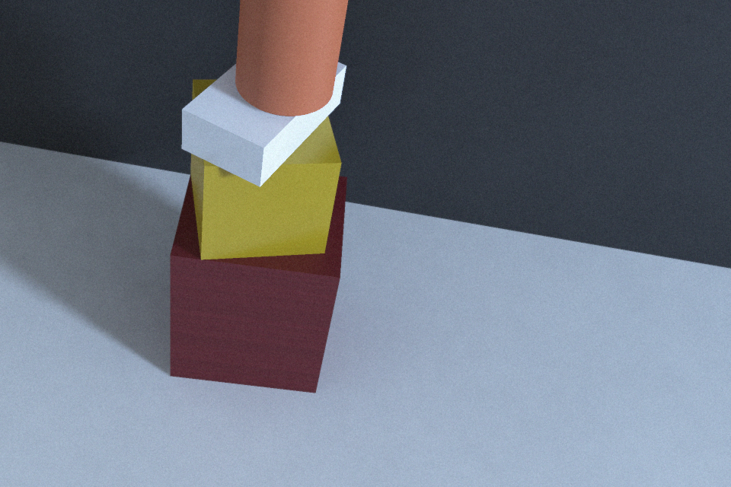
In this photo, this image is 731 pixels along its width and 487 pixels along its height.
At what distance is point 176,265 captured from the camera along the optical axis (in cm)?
35.7

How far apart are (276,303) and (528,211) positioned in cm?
19.2

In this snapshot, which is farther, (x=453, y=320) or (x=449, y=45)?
(x=453, y=320)

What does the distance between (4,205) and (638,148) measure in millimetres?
338

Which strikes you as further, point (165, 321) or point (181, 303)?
point (165, 321)

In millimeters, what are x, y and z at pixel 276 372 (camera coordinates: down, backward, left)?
(60, -408, 41)

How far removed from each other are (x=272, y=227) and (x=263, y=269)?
0.78 inches

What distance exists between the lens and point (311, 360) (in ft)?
1.31

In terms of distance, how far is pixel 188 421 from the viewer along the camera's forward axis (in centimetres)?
39.9

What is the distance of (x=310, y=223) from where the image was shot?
351mm

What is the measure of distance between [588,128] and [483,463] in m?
0.18

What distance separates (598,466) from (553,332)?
7.9 cm

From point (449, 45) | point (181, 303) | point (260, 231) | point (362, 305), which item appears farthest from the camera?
point (362, 305)

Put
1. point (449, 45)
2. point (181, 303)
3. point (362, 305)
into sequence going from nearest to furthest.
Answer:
point (181, 303) → point (449, 45) → point (362, 305)

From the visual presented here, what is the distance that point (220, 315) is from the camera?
379 mm

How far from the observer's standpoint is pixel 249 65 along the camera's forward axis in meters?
0.30

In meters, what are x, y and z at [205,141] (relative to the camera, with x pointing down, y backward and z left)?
(-0.036, -0.313, 0.057)

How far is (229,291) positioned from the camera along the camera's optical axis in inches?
14.46

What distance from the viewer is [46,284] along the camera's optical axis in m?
0.44

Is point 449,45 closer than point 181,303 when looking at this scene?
No

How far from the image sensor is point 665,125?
454mm

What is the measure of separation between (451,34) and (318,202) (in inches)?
5.24

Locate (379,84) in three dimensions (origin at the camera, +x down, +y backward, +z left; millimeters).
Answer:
(-81, -451, -7)
